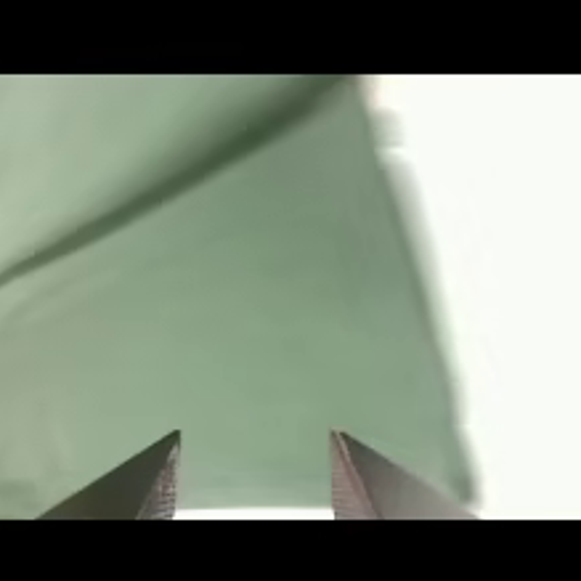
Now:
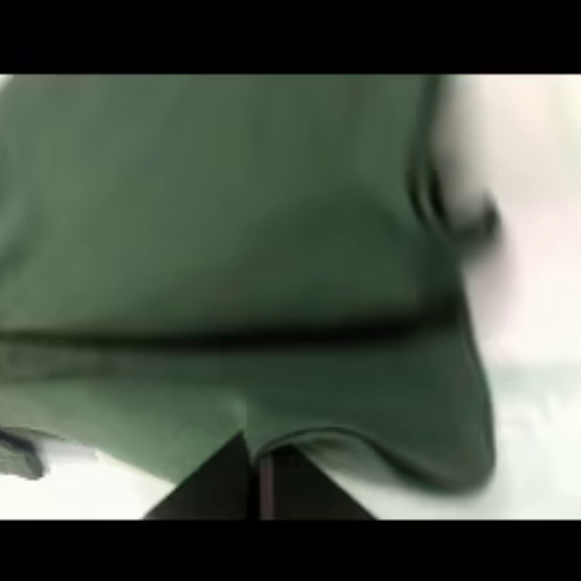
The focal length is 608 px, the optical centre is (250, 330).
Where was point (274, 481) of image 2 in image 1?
on the gripper
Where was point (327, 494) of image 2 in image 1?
on the gripper
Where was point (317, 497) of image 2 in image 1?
on the gripper
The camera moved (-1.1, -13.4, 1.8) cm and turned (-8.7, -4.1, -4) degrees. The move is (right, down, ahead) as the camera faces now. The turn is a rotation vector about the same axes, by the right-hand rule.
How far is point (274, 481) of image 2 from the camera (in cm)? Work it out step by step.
Match in image 1: it moves with the camera, so can't triangulate
Depth by eye ≈ 15.7 cm
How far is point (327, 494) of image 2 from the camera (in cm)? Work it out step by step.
Match in image 1: it moves with the camera, so can't triangulate
Depth by eye ≈ 14.3 cm
